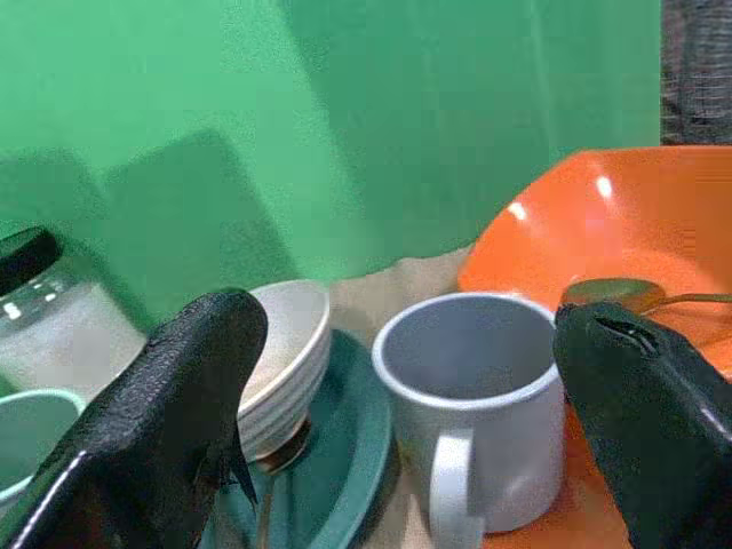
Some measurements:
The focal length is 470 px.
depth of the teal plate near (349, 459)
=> 268 mm.
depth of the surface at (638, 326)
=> 79 mm.
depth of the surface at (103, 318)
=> 406 mm.
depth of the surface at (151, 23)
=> 334 mm.
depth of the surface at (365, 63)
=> 345 mm.
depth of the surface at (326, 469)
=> 269 mm.
